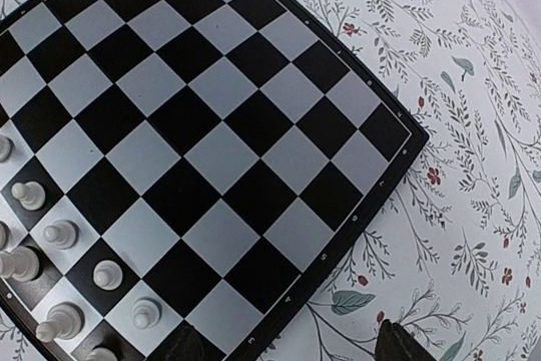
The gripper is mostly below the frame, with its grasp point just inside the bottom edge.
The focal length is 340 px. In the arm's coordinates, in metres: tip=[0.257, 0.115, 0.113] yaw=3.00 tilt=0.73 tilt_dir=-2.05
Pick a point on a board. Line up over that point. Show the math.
Board: pixel (218, 147)
Spot straight below the gripper: (239, 301)
Gap right in the image ≈ -0.012 m
Gap up in the image ≈ 0.086 m
Image right, in the arm's axes = (cos(yaw), sin(yaw)) = (cos(3.00), sin(3.00)) = (-0.990, 0.141)
Image up, in the arm's axes = (-sin(yaw), cos(yaw)) = (-0.141, -0.990)
Move = gap right · image right + gap up · image up = -0.012 · (-0.990, 0.141) + 0.086 · (-0.141, -0.990) = (0.000, -0.087) m
Goal = tip + move = (0.257, 0.115) + (0.000, -0.087) = (0.257, 0.028) m
Length of the move = √(0.000² + (-0.087)²) = 0.087 m
Lined up already (within 0.02 m)? 0.087 ≥ 0.02, so no
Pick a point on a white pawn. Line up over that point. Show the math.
White pawn: pixel (30, 193)
Spot straight below the gripper: (239, 301)
Gap right in the image ≈ -0.119 m
Gap up in the image ≈ 0.054 m
Image right, in the arm's axes = (cos(yaw), sin(yaw)) = (cos(3.00), sin(3.00)) = (-0.990, 0.141)
Image up, in the arm's axes = (-sin(yaw), cos(yaw)) = (-0.141, -0.990)
Move = gap right · image right + gap up · image up = -0.119 · (-0.990, 0.141) + 0.054 · (-0.141, -0.990) = (0.110, -0.070) m
Goal = tip + move = (0.257, 0.115) + (0.110, -0.070) = (0.367, 0.045) m
Length of the move = √(0.110² + (-0.070)²) = 0.130 m
Lined up already (within 0.02 m)? 0.130 ≥ 0.02, so no
